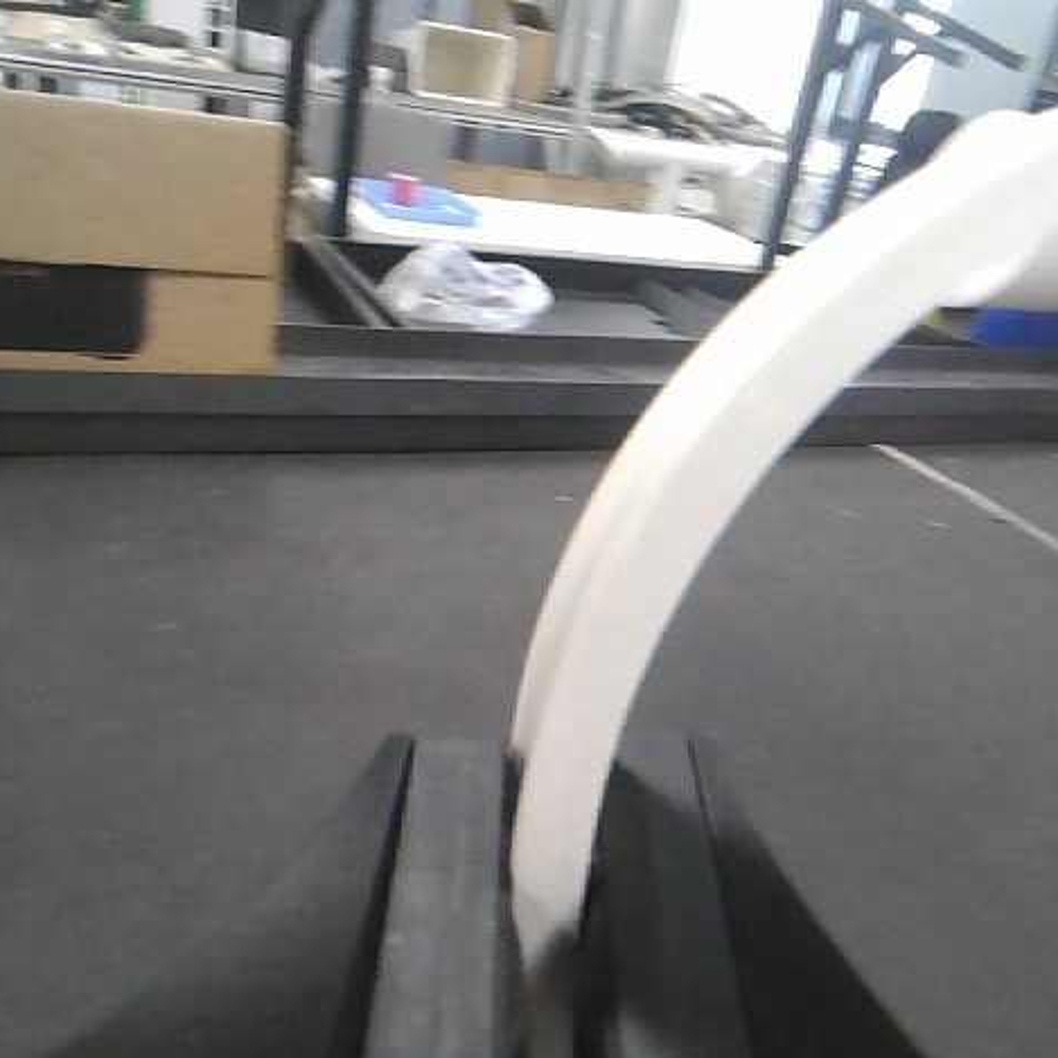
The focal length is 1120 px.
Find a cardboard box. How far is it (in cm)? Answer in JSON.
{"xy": [21, 231], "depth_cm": 89.7}
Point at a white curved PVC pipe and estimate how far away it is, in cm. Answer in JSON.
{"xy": [1014, 174], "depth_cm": 9.6}
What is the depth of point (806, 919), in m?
0.09
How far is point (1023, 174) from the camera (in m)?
0.10
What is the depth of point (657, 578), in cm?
10.4
